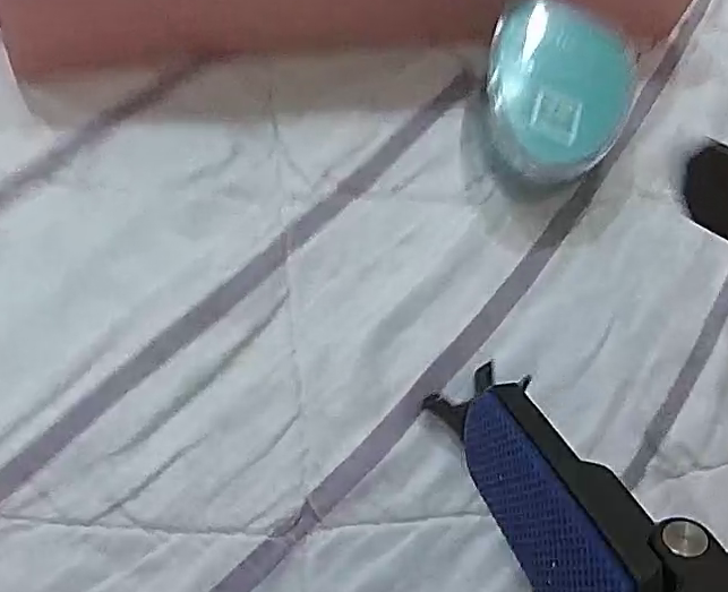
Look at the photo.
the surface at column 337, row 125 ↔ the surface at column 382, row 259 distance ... 5.0 cm
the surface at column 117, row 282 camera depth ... 18.4 cm
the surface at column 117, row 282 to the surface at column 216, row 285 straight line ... 2.8 cm
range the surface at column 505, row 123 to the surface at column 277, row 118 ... 7.4 cm
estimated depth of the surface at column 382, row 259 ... 20.9 cm
